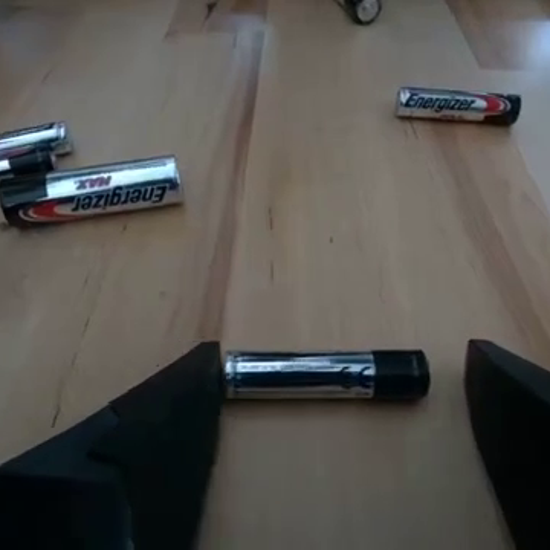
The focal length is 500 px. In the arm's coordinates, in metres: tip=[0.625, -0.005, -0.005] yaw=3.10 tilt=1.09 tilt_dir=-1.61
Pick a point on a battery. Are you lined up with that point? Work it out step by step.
Battery: pixel (324, 375)
Spot straight below the gripper: (333, 361)
Error right in the picture ≈ -0.002 m
Error up in the picture ≈ -0.004 m
Picture right, in the arm's axes = (cos(yaw), sin(yaw)) = (cos(3.10), sin(3.10)) = (-0.999, 0.042)
Picture up, in the arm's axes = (-sin(yaw), cos(yaw)) = (-0.042, -0.999)
Move = error right · picture right + error up · picture up = -0.002 · (-0.999, 0.042) + (-0.004) · (-0.042, -0.999) = (0.002, 0.004) m
Goal = tip + move = (0.625, -0.005) + (0.002, 0.004) = (0.627, -0.001) m
Distance to move = √(0.002² + 0.004²) = 0.004 m
Lined up (within 0.02 m)? 0.004 < 0.02, so yes
